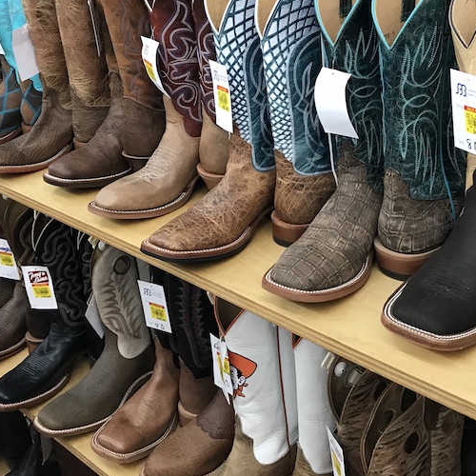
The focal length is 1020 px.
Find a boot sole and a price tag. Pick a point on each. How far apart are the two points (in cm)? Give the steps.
Boot sole: pixel (205, 251), depth ~ 119.9 cm
Price tag: pixel (470, 112), depth ~ 103.7 cm
Offset across the image ~ 32.6 cm
Depth offset = 119.9 - 103.7 = 16.2 cm
Straight-line distance = sqrt(offset across the image**2 + depth offset**2) = sqrt(32.6**2 + 16.2**2) = 36.4 cm
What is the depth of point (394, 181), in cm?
111.0
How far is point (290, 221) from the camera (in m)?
1.224
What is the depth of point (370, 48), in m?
1.092
